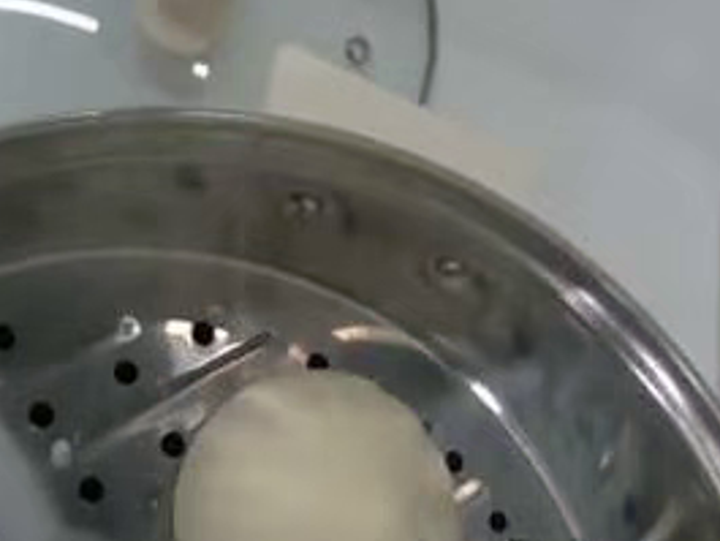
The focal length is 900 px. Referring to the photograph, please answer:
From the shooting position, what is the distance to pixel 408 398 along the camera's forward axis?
0.262 m

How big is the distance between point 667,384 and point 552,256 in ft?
0.146

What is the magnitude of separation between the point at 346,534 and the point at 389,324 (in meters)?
0.065

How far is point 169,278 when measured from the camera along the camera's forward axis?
0.798 ft

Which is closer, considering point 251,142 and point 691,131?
point 251,142

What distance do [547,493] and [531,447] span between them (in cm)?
1.7

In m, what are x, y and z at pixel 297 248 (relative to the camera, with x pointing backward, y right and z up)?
(-0.241, -0.017, 0.005)

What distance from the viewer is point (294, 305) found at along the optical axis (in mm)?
258

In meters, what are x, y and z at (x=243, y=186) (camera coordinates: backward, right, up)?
(-0.211, -0.028, 0.019)

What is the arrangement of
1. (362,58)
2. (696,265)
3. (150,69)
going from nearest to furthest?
1. (150,69)
2. (362,58)
3. (696,265)

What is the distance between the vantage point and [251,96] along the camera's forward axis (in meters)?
0.450

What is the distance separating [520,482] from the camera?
0.890 feet

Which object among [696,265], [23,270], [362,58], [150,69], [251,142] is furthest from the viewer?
[696,265]

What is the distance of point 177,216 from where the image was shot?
0.224 m

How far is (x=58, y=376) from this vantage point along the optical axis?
22.6cm

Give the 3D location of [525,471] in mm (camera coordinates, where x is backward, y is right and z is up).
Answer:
(-272, 50, -61)

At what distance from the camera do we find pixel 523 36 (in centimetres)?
53.9

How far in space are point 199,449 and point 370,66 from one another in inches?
11.58

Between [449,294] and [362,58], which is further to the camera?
[362,58]

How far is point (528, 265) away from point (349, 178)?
2.50 inches

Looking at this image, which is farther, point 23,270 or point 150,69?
point 150,69

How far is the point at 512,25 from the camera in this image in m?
0.538

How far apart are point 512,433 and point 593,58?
0.353 m
